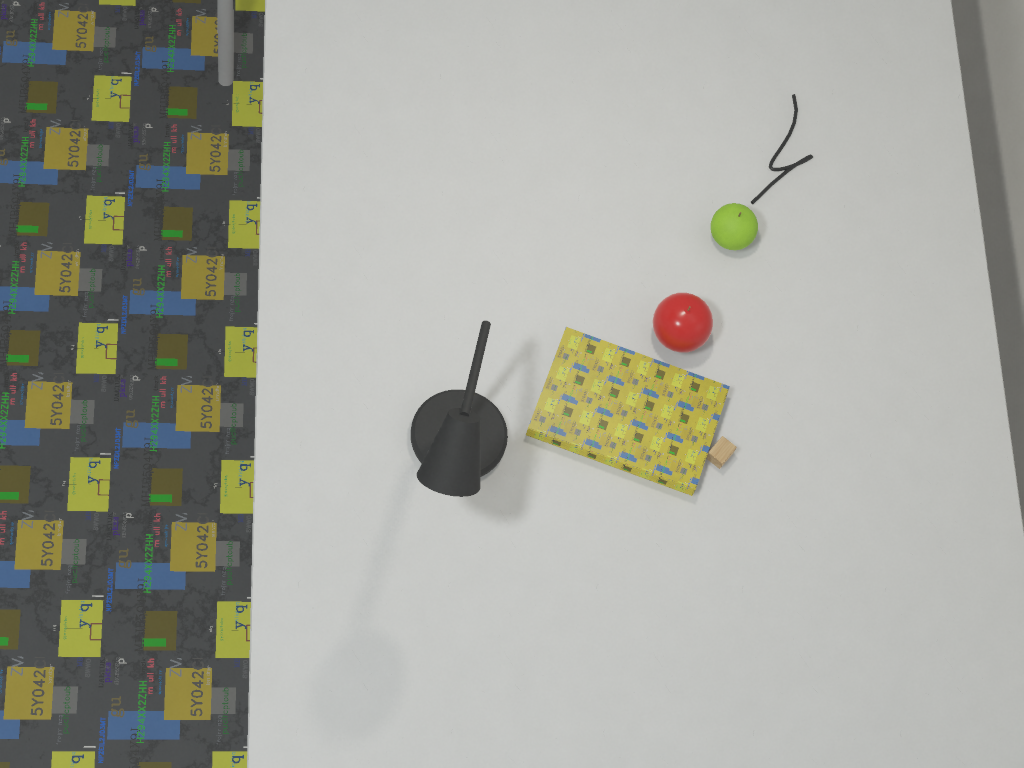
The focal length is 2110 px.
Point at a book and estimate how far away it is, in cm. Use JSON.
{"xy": [628, 411], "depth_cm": 286.9}
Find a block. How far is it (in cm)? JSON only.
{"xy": [721, 452], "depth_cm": 286.5}
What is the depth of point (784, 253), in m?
3.029
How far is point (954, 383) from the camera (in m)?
2.975
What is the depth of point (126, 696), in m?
3.466
